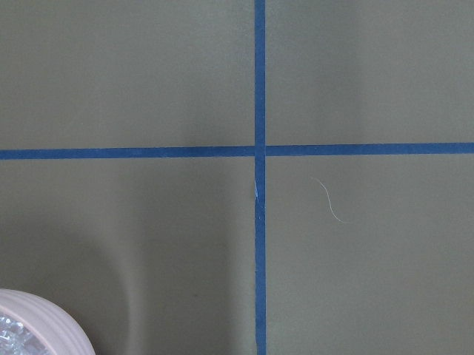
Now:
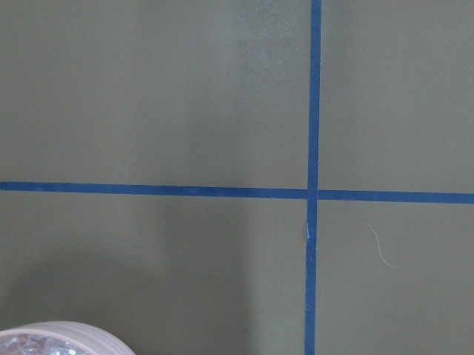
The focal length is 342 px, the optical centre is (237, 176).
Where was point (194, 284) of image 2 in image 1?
[140, 249]
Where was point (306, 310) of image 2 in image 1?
[257, 271]
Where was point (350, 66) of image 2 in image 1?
[296, 14]
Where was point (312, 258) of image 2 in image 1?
[262, 217]
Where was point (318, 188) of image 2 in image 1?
[266, 144]
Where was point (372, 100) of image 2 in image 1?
[320, 49]
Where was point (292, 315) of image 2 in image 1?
[242, 277]
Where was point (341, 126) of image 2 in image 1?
[288, 78]
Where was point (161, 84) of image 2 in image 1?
[99, 41]
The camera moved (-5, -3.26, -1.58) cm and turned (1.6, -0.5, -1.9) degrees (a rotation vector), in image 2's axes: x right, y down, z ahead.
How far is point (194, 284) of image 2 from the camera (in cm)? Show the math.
Match in image 1: (140, 249)
Lens distortion: small
Without the rotation = (140, 249) rotated by (-1.6, 0.5, 1.9) degrees = (140, 256)
Shift in x = 140 − 194 = -54 px
Pixels from centre = 140 − 237 = -97 px
Depth = (focal length × move right − pixels from centre × move ahead) / shift = (342 × (-5) − (-97) × (-1.58)) / (-54) = (-1710 − 153.26) / (-54) = -1863.26 / (-54) = 34.5 cm
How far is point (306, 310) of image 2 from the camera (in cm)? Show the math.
Match in image 1: (257, 271)
Lens distortion: small
Without the rotation = (257, 271) rotated by (-1.6, 0.5, 1.9) degrees = (257, 282)
Shift in x = 257 − 306 = -49 px
Pixels from centre = 257 − 237 = 20 px
Depth = (focal length × move right − pixels from centre × move ahead) / shift = (342 × (-5) − 20 × (-1.58)) / (-49) = (-1710 − (-31.6)) / (-49) = -1678.4 / (-49) = 34.3 cm
